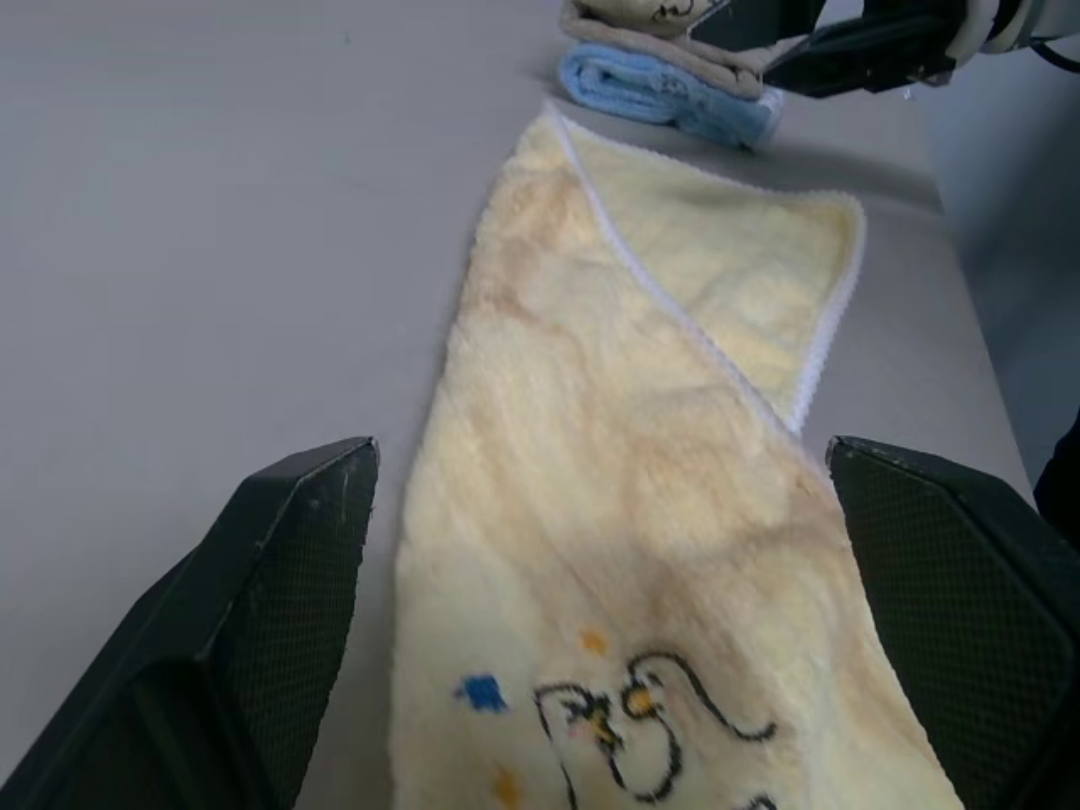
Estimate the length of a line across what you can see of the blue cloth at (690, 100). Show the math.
Actual size ≈ 15.9 cm
Endpoints: (560, 65), (775, 124)
Size in the image = sqrt((775 - 560)^2 + (124 - 65)^2) = 223 px
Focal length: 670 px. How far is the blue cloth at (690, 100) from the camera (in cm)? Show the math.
Depth = focal length * actual size / size in the image = 670 * 15.9 / 223 = 47.8 cm
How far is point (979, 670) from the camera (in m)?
0.069
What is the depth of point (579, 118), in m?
0.466
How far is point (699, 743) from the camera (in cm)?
13.0
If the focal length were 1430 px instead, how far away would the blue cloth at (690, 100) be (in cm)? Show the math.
Depth = focal length * actual size / size in the image = 1430 * 15.9 / 223 = 102.0 cm
